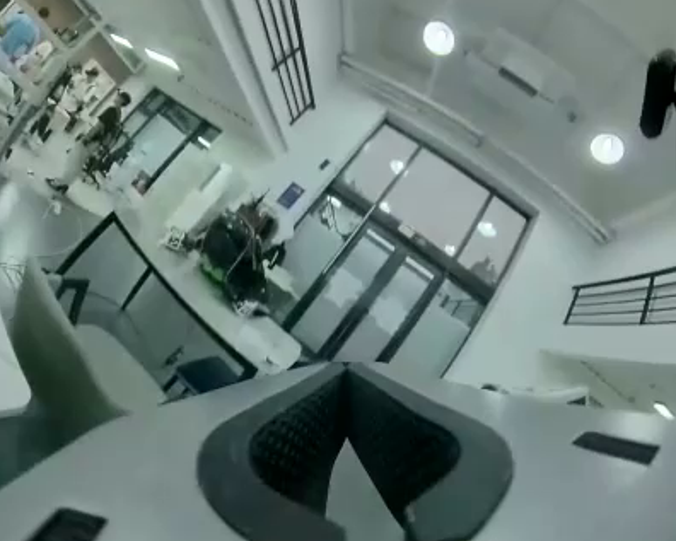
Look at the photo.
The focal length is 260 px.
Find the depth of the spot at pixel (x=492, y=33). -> Looks like 2561 millimetres.
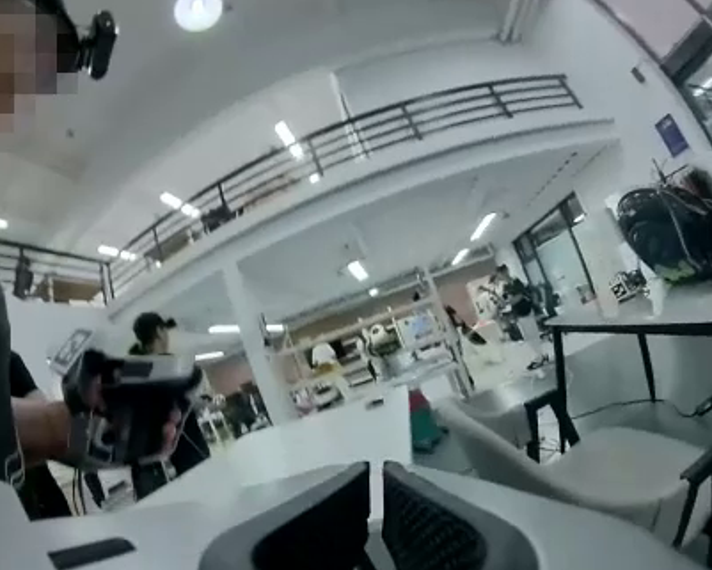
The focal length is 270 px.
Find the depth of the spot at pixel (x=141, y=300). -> Looks like 3318 millimetres.
